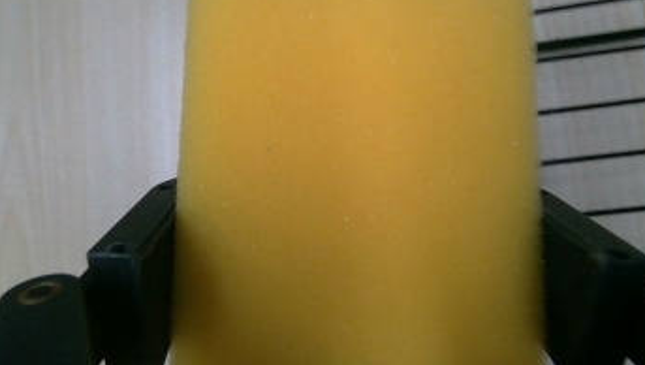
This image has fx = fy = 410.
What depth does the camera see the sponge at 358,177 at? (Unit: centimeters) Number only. 7.2
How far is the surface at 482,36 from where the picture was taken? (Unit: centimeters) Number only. 7.4
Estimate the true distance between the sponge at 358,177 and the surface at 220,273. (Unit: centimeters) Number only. 2.9
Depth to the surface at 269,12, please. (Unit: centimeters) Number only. 7.3
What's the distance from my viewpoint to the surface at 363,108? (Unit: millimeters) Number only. 72
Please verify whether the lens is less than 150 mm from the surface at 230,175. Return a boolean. True
